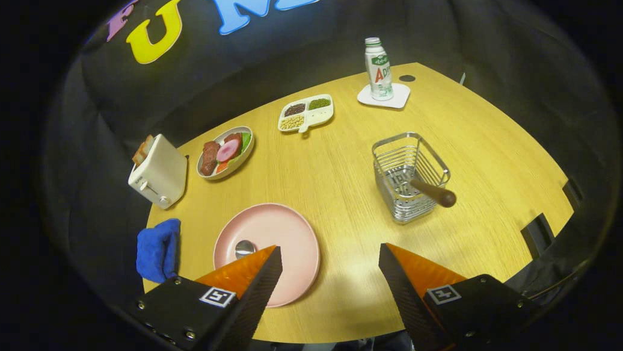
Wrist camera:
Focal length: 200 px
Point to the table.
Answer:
484,145
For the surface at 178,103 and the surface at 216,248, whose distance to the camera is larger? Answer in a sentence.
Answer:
Between the surface at 178,103 and the surface at 216,248, the more distant from the lens is the surface at 178,103.
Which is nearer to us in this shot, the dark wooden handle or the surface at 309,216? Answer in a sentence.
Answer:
Checking the dark wooden handle against the surface at 309,216, the one with less depth is the dark wooden handle.
